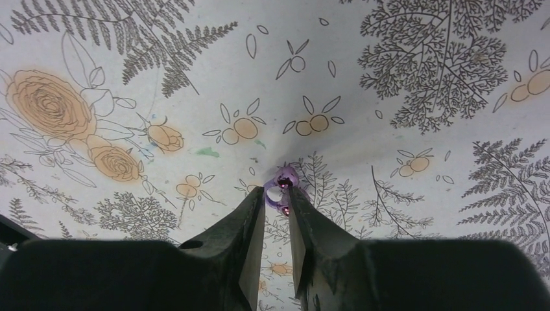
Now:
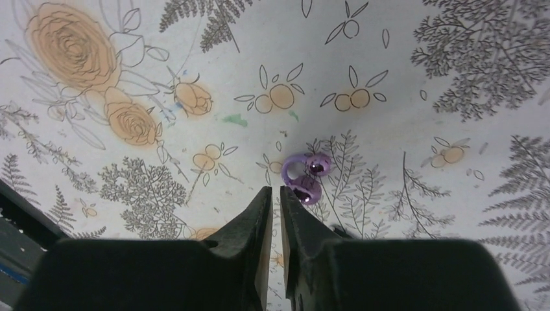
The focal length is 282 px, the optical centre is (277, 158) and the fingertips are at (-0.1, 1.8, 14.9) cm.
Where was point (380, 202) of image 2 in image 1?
[358, 211]
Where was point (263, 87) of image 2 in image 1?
[227, 122]
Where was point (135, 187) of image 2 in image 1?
[130, 217]
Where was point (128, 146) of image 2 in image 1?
[116, 182]
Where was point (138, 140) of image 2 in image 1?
[124, 177]
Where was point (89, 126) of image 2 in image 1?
[78, 169]
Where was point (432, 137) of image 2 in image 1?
[395, 150]
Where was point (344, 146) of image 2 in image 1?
[312, 165]
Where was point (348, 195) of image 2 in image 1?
[326, 208]
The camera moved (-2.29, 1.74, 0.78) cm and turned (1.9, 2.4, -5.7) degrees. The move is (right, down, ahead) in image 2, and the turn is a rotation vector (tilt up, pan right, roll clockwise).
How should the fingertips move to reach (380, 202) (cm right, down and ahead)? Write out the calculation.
In image 1: (358, 211)
Lens distortion: small
With the camera's turn undone = (358, 211) rotated by (-1.9, -2.4, 5.7) degrees = (340, 227)
Disparity in x = 340 - 380 = -40 px
Pixels from centre = 340 - 277 = 63 px
Depth = (focal length * move right - pixels from centre * move ahead) / disparity = (282 * (-2.29) - 63 * 0.78) / (-40) = (-645.78 - 49.14) / (-40) = -694.92 / (-40) = 17.4 cm
Right of the camera = (x - centre x) * depth / focal length = (380 - 277) * 17.4 / 282 = 6.4 cm
Down from the camera = (y - centre y) * depth / focal length = (202 - 158) * 17.4 / 282 = 2.7 cm
From the fingertips = (right, down, depth) - fingertips = (6.4, 2.7, 17.4) - (-0.1, 1.8, 14.9) = (6.5, 0.9, 2.5) cm
If I closed now, would that point be between the fingertips? no
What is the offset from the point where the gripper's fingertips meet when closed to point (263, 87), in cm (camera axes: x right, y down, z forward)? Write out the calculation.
In image 1: (227, 122)
Lens distortion: small
With the camera's turn undone = (227, 122) rotated by (-1.9, -2.4, 5.7) degrees = (218, 126)
Disparity in x = 218 - 263 = -45 px
Pixels from centre = 218 - 277 = -59 px
Depth = (focal length * move right - pixels from centre * move ahead) / disparity = (282 * (-2.29) - (-59) * 0.78) / (-45) = (-645.78 - (-46.02)) / (-45) = -599.76 / (-45) = 13.3 cm
Right of the camera = (x - centre x) * depth / focal length = (263 - 277) * 13.3 / 282 = -0.7 cm
Down from the camera = (y - centre y) * depth / focal length = (87 - 158) * 13.3 / 282 = -3.3 cm
From the fingertips = (right, down, depth) - fingertips = (-0.7, -3.3, 13.3) - (-0.1, 1.8, 14.9) = (-0.6, -5.1, -1.6) cm
If I closed now, would that point be between the fingertips? no
